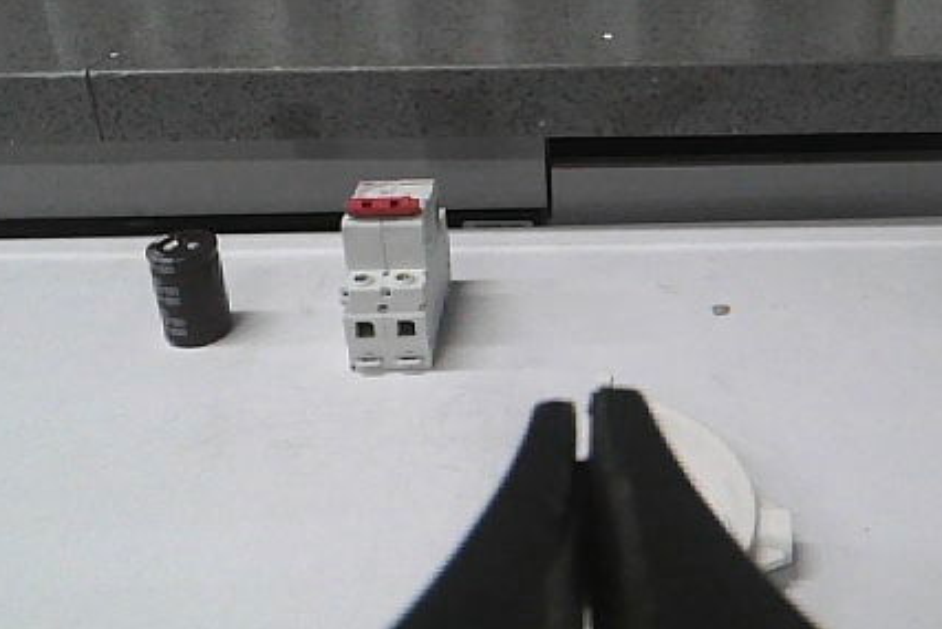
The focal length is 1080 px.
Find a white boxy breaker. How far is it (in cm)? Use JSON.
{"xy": [395, 276], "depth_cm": 46.2}
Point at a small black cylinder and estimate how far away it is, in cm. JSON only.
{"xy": [188, 290], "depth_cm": 48.7}
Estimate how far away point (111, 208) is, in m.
0.591
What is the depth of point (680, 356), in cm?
48.0
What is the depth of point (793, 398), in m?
0.451
